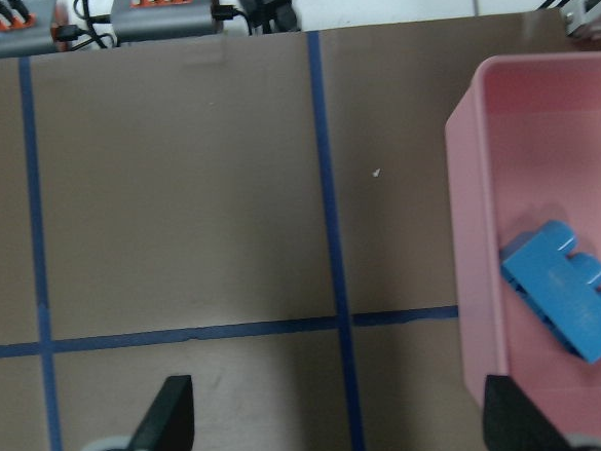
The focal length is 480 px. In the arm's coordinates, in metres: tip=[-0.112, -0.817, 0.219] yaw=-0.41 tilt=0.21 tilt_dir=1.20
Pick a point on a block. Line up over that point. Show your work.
Block: pixel (559, 282)
Spot straight below the gripper: (326, 308)
Error right in the picture ≈ 0.168 m
Error up in the picture ≈ 0.020 m
Picture right, in the arm's axes = (cos(yaw), sin(yaw)) = (cos(-0.41), sin(-0.41)) = (0.917, -0.399)
Picture up, in the arm's axes = (-sin(yaw), cos(yaw)) = (0.399, 0.917)
Move = error right · picture right + error up · picture up = 0.168 · (0.917, -0.399) + 0.020 · (0.399, 0.917) = (0.162, -0.049) m
Target = tip + move = (-0.112, -0.817) + (0.162, -0.049) = (0.050, -0.866) m
Length of the move = √(0.162² + (-0.049)²) = 0.169 m
Lined up already (within 0.02 m)? 0.169 ≥ 0.02, so no
